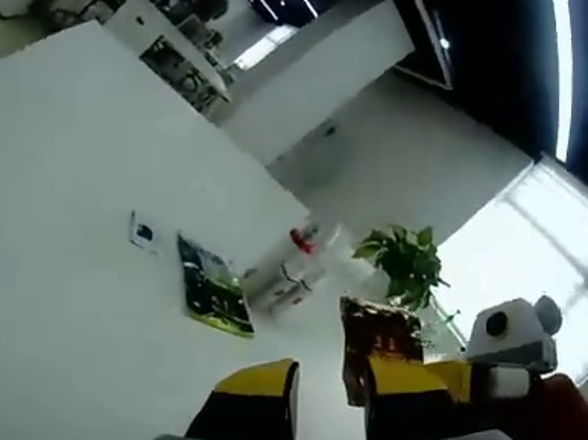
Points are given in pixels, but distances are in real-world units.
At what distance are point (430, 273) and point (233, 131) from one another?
2.358 meters

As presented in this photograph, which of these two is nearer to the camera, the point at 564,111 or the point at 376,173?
the point at 564,111

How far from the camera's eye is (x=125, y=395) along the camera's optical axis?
20.5 centimetres

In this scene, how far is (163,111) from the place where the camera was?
783 millimetres

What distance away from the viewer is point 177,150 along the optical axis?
0.683 meters

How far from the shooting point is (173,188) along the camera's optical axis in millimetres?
549

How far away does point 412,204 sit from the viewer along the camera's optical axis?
293.7 cm

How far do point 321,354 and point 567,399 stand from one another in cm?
44.7

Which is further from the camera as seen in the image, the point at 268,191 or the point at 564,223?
the point at 564,223

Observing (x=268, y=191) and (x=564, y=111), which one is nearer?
(x=268, y=191)

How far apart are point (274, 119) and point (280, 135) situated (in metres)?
0.206

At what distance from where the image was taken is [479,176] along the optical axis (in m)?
2.665

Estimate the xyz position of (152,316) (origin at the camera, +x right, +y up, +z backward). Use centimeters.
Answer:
(-14.9, -10.0, -30.2)

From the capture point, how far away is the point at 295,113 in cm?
306.8

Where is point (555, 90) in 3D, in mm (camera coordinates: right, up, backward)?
(2253, 1146, -1939)

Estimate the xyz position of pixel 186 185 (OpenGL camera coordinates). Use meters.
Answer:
(-0.213, 0.066, -0.605)

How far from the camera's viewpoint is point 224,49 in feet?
16.430

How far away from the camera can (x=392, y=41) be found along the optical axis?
2.828 m

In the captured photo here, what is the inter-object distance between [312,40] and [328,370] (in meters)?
3.040

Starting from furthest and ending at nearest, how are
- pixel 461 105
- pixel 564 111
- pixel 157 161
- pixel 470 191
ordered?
pixel 461 105 → pixel 470 191 → pixel 564 111 → pixel 157 161

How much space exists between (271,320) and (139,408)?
312 mm

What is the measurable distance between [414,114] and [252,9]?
3.813 metres

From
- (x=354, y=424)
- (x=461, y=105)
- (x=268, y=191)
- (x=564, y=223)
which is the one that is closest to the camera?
(x=354, y=424)
